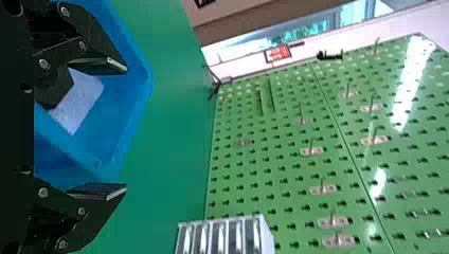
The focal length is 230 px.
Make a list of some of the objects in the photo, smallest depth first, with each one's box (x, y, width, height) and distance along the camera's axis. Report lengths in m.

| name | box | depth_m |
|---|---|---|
| blue plastic bin | [34, 0, 120, 190] | 0.300 |
| metal pegboard hook | [322, 230, 34, 19] | 0.583 |
| metal pegboard hook | [317, 210, 32, 19] | 0.621 |
| metal pegboard hook | [309, 177, 29, 18] | 0.691 |
| metal pegboard hook | [360, 126, 29, 20] | 0.750 |
| green pegboard | [205, 35, 244, 219] | 0.764 |
| metal pegboard hook | [300, 138, 24, 19] | 0.795 |
| metal pegboard hook | [360, 93, 23, 21] | 0.839 |
| metal pegboard hook | [294, 103, 19, 23] | 0.903 |
| metal pegboard hook | [340, 78, 17, 20] | 0.924 |
| black clamp | [317, 50, 26, 10] | 0.997 |
| black clamp | [202, 65, 31, 36] | 1.145 |
| red sign | [265, 44, 26, 20] | 1.569 |

